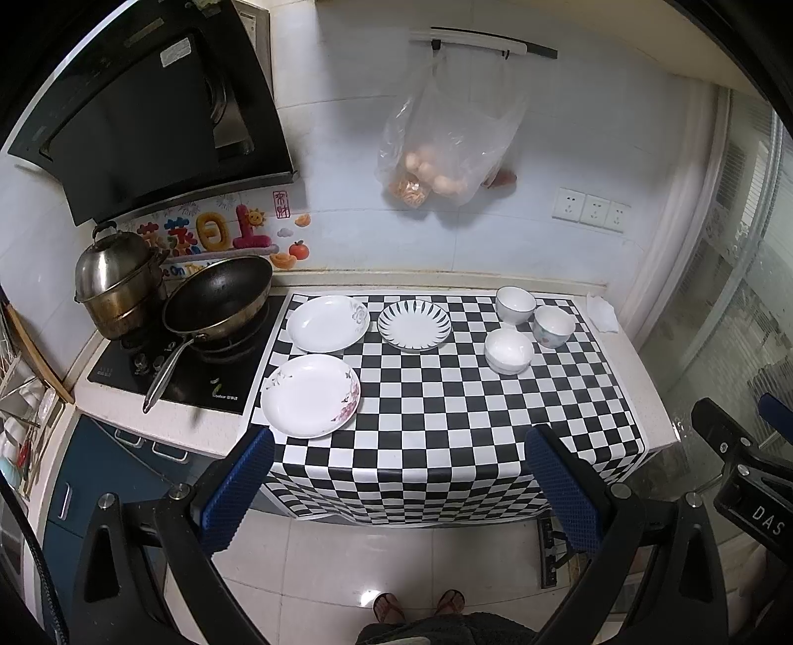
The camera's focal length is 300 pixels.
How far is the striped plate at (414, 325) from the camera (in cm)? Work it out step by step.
True size ≈ 18.5 cm
Edges: (377, 329), (451, 323)
Size in pixels = sqrt((451 - 377)^2 + (329 - 323)^2) = 74 px
Distance from the camera = focal length * true size / size in pixels = 300 * 18.5 / 74 = 75.0 cm
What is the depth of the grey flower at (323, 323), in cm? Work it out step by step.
True size ≈ 21.3 cm
Edges: (286, 326), (369, 321)
Size in pixels = sqrt((369 - 286)^2 + (326 - 321)^2) = 83 px
Distance from the camera = focal length * true size / size in pixels = 300 * 21.3 / 83 = 77.0 cm
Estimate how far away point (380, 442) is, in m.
0.526
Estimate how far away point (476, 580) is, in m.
0.851
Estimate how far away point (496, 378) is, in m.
0.632
